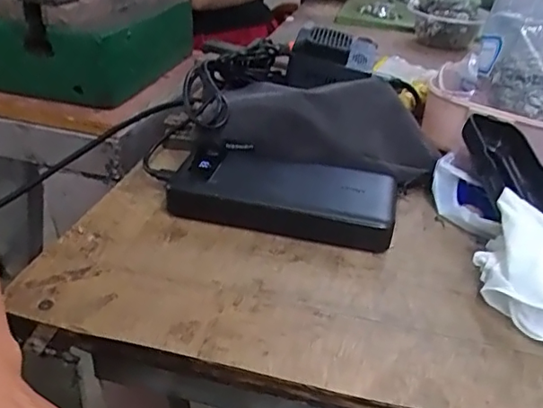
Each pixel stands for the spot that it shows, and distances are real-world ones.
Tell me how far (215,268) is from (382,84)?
0.241 metres

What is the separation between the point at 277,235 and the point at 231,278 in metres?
0.053

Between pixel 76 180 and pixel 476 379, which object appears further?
pixel 76 180

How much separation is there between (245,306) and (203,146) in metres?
0.153

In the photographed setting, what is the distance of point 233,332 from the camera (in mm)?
296

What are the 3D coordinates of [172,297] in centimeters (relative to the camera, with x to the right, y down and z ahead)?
(-5.6, 5.3, 31.7)

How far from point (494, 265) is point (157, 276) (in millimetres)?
201

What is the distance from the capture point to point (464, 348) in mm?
296

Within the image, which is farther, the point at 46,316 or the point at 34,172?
the point at 34,172

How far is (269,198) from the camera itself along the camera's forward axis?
14.74 inches

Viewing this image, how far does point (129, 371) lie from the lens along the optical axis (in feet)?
1.064

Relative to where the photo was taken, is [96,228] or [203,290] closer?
[203,290]

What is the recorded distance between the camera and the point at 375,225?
0.359 m

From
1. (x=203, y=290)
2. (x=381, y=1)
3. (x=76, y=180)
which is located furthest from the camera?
(x=381, y=1)

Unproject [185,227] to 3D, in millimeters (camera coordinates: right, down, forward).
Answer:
(-58, 16, 375)

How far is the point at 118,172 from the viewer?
24.22 inches

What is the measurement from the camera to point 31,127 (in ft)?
1.990

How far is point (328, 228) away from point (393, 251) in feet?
0.154

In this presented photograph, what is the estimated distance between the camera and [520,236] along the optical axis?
0.320 metres

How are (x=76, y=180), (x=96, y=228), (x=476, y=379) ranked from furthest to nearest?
1. (x=76, y=180)
2. (x=96, y=228)
3. (x=476, y=379)

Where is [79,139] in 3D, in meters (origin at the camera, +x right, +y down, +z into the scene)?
(-0.206, -0.069, 0.604)

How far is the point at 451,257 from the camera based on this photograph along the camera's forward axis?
371mm

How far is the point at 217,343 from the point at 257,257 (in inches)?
3.07
